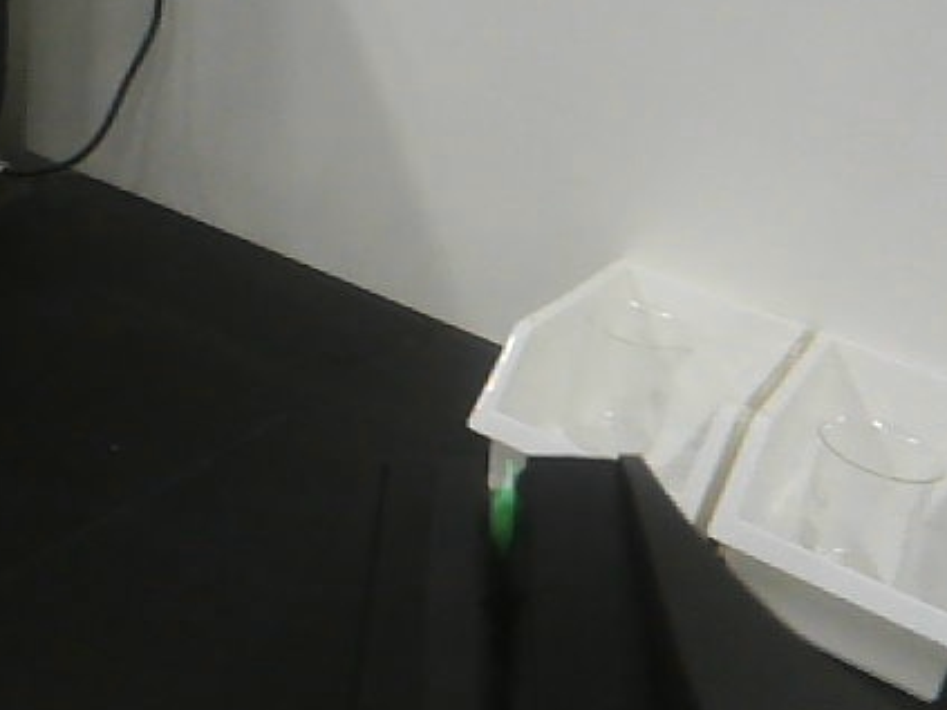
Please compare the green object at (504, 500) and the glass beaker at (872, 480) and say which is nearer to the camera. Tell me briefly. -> Going with the green object.
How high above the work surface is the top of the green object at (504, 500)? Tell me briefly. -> It reaches 34.4 cm.
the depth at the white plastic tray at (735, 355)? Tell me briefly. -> It's about 83.3 cm away.
